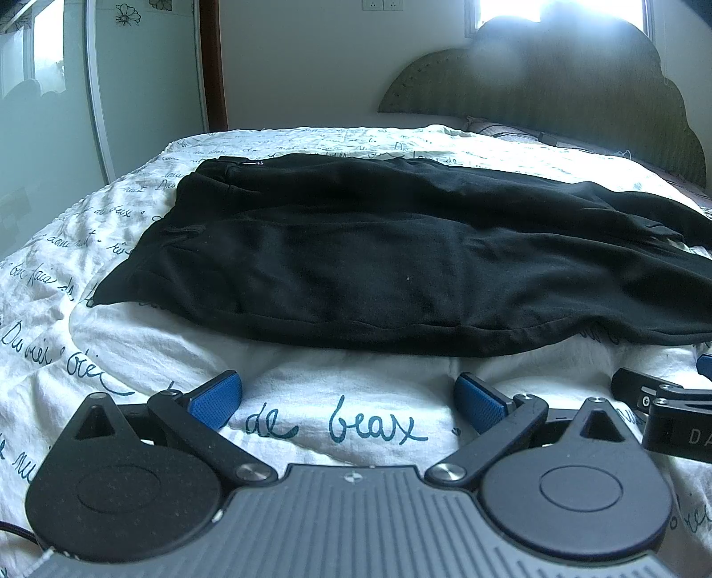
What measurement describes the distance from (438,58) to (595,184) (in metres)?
1.141

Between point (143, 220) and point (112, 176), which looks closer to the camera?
point (143, 220)

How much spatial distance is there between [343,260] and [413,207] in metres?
0.098

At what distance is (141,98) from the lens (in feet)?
2.519

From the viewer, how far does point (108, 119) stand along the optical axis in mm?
635

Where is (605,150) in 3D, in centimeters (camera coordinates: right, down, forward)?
(112.0, -67.5, 105.4)

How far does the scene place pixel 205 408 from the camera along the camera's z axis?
0.103 metres

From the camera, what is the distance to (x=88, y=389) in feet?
0.400

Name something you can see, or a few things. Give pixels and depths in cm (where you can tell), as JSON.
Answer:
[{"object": "white quilt", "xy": [338, 427], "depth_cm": 11.9}, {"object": "mirrored wardrobe door", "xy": [45, 111]}]

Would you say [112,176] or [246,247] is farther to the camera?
[112,176]

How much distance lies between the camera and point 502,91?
109.0 centimetres

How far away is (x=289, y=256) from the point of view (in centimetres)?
19.9

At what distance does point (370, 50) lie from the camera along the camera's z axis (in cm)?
108.5

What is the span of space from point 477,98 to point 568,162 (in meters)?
0.852

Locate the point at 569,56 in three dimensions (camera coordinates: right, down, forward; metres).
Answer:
(0.926, -1.057, 0.904)

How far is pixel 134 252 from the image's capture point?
21.8cm

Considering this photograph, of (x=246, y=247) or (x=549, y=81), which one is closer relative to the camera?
(x=246, y=247)

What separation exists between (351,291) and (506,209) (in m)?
0.163
